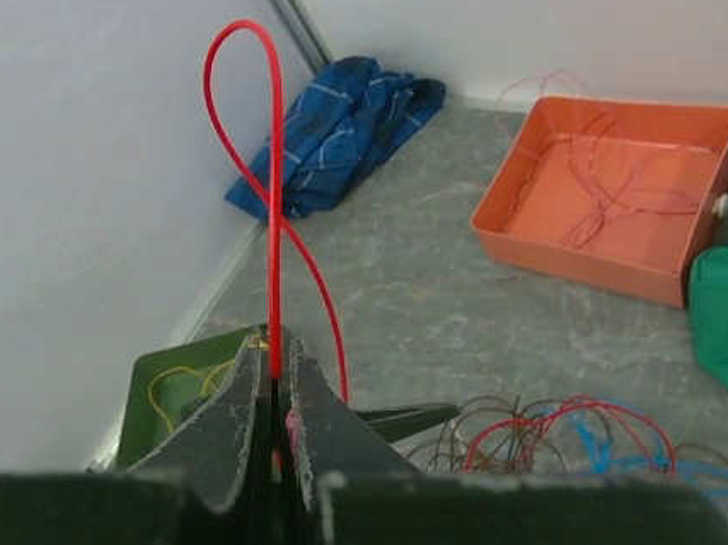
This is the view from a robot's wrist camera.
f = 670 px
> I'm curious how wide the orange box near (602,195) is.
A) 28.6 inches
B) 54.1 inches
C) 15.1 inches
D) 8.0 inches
D) 8.0 inches
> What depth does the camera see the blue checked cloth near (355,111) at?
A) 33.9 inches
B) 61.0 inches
A) 33.9 inches
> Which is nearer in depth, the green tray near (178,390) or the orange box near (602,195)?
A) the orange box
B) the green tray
A) the orange box
